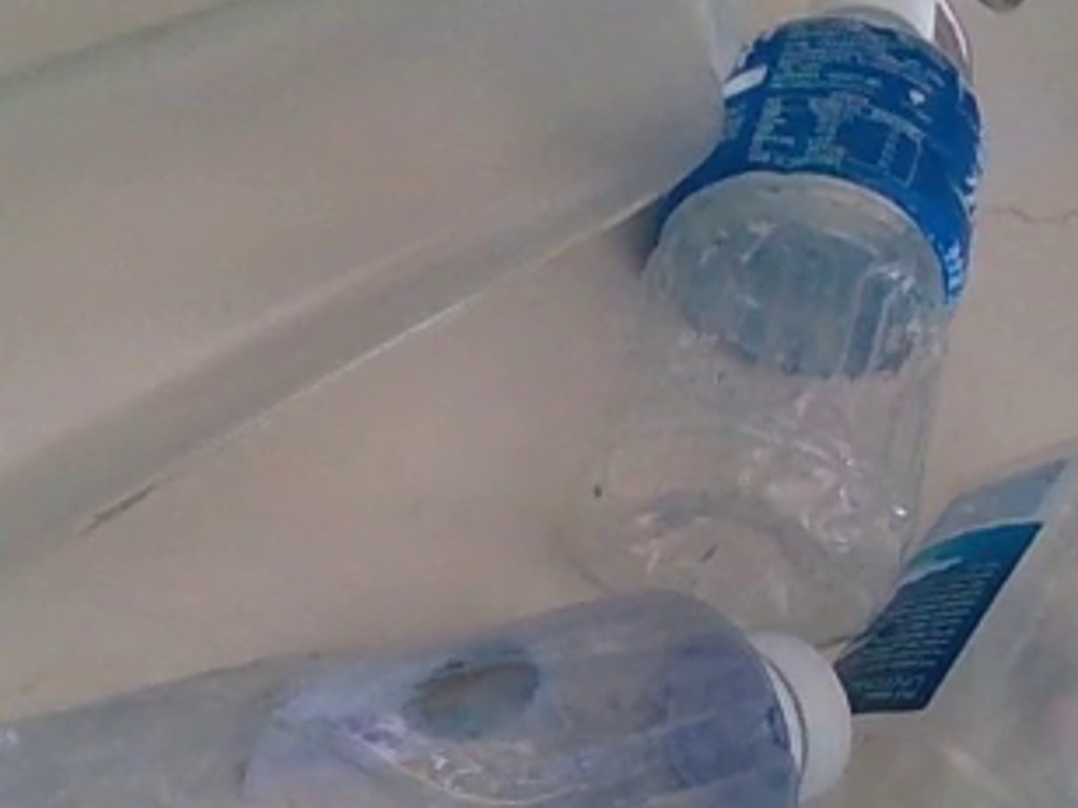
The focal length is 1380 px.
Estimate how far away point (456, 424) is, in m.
0.26
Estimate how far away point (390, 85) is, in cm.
21.4
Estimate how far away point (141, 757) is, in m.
0.16
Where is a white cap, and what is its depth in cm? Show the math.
Pixel: (827, 718)
Endpoints: (790, 639), (836, 786)
Span in the image = sqrt((836 - 790)^2 + (786 - 639)^2) = 154 px
True span: about 2.8 cm
Depth = focal length * true span / span in the image = 1380 * 2.8 / 154 = 25.1 cm
